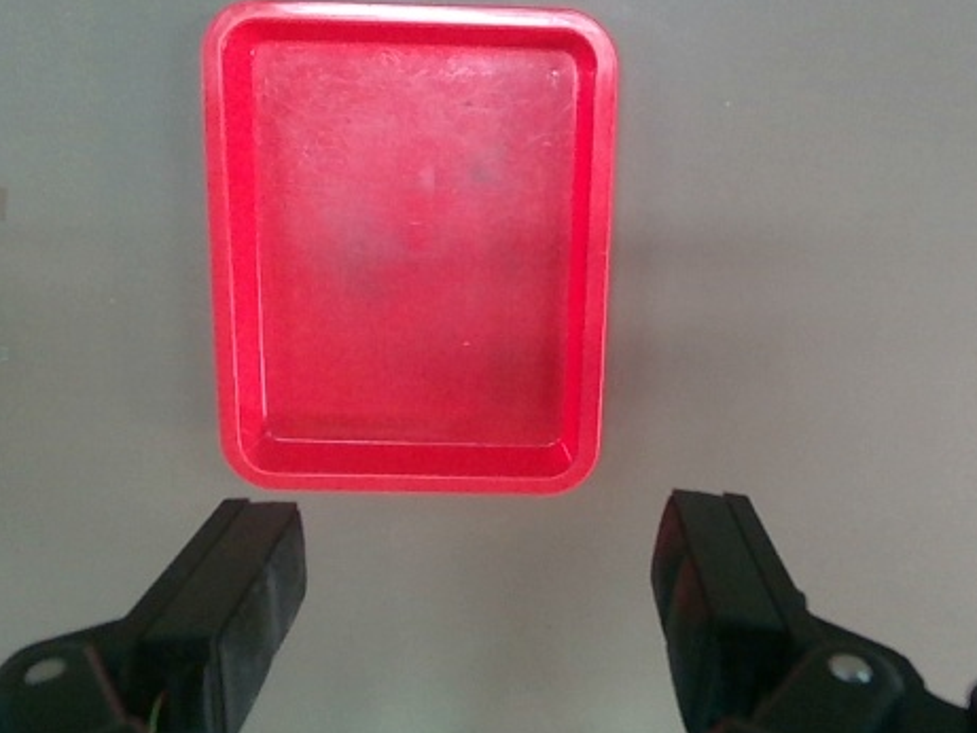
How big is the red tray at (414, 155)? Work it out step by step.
Physical span ~ 33.2 cm
Edge pixels: (401, 490), (411, 7)
Span in the image = sqrt((411 - 401)**2 + (490 - 7)**2) = 483 px
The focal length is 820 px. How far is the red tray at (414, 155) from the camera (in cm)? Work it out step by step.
Distance from the camera = focal length * physical span / span in the image = 820 * 33.2 / 483 = 56.4 cm
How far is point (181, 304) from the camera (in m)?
0.581
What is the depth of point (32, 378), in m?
0.589
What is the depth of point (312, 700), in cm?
65.0
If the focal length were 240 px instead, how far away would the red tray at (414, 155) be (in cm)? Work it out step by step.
Distance from the camera = focal length * physical span / span in the image = 240 * 33.2 / 483 = 16.5 cm
